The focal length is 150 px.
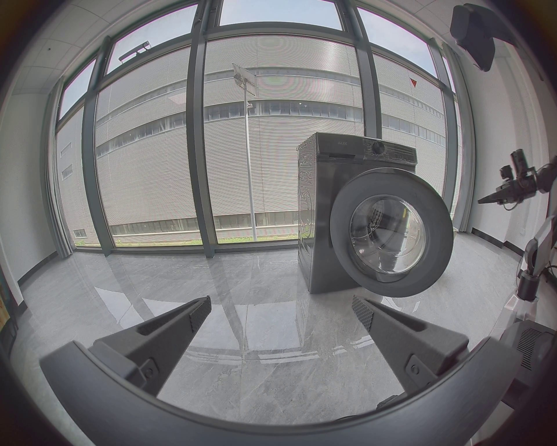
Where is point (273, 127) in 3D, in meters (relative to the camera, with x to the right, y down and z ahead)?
(-0.030, -0.760, 1.078)

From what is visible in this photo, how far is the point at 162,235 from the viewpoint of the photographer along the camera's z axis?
1295mm

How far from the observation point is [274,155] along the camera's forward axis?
115.4cm

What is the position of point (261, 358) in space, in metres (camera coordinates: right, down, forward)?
(-0.064, 0.551, 0.481)

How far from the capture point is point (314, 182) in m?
0.60

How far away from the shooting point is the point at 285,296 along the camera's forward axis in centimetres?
81.8

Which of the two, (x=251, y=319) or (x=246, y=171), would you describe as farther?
(x=246, y=171)

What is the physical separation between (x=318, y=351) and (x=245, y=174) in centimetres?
123.3

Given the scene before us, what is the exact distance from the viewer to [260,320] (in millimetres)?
668

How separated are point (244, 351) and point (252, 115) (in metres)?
1.49

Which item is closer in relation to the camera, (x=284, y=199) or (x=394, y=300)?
(x=394, y=300)

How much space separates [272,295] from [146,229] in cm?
143.6

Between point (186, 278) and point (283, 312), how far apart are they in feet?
2.43

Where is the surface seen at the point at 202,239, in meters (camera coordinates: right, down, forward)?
(-0.618, 0.143, 1.171)

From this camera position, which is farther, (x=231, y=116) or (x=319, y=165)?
(x=231, y=116)

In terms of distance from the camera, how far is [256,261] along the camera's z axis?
1181 millimetres

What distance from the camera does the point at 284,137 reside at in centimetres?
111.2

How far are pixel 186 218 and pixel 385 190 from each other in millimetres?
1452

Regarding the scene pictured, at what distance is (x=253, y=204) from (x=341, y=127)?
40.15 inches

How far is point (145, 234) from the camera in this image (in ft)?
4.16

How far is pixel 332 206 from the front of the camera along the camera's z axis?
0.61m
